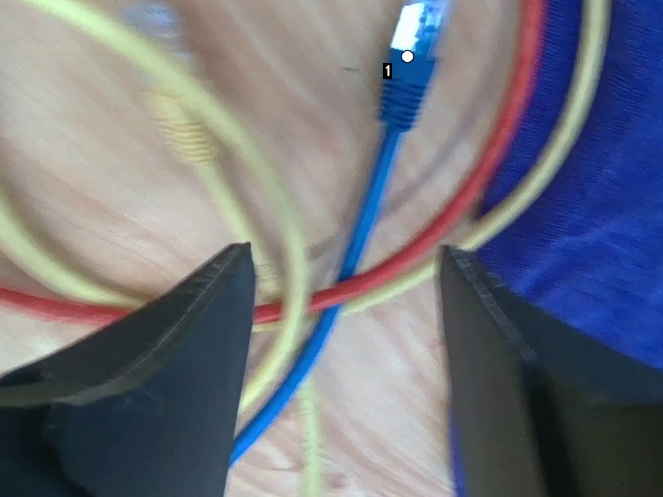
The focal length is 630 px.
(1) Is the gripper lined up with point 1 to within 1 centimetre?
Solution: No.
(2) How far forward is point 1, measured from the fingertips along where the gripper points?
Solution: Around 5.9 centimetres.
